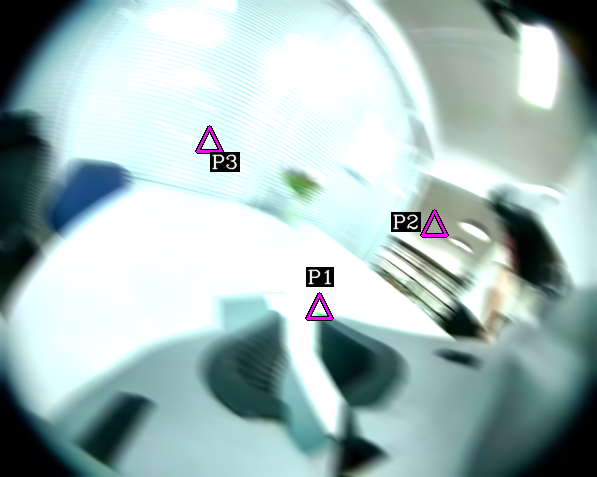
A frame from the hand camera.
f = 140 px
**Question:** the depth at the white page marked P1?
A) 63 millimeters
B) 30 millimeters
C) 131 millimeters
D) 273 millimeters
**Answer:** D

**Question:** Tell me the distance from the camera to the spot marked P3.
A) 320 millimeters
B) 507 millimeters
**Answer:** B

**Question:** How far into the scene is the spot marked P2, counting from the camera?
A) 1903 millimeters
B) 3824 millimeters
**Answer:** B

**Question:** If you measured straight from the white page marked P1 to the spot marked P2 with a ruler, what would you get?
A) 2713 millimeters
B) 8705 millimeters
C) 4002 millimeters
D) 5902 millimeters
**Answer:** D

